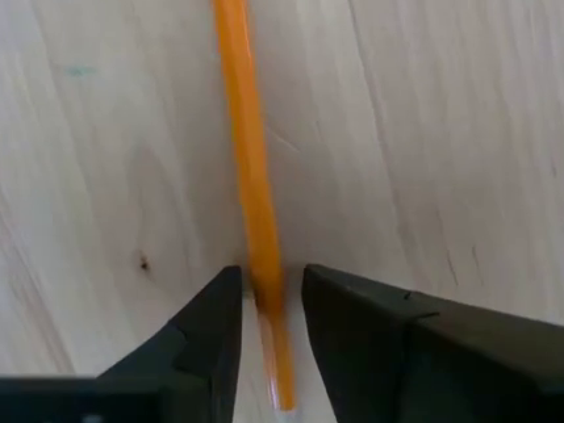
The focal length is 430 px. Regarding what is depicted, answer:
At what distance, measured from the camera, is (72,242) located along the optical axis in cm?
9.8

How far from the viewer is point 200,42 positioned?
0.285ft

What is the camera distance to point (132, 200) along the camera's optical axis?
0.095 meters

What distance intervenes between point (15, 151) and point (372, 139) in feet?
0.262

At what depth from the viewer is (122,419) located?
3.4 cm

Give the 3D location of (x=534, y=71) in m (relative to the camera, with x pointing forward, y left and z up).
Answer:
(0.090, -0.050, 0.028)

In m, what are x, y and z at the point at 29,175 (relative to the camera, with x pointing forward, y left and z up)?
(0.093, 0.058, 0.008)

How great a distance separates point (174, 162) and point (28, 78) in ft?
0.120

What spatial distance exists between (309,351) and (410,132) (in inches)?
2.18

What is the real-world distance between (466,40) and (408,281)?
0.173 ft

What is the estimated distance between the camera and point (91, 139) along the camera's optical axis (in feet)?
0.300

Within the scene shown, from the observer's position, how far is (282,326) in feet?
0.327

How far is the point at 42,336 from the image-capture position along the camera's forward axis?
0.341ft

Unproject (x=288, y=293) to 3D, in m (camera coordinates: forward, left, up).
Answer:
(0.100, -0.001, -0.019)

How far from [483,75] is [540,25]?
14 mm

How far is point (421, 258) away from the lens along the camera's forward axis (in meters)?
0.100

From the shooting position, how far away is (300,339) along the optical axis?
10.3cm
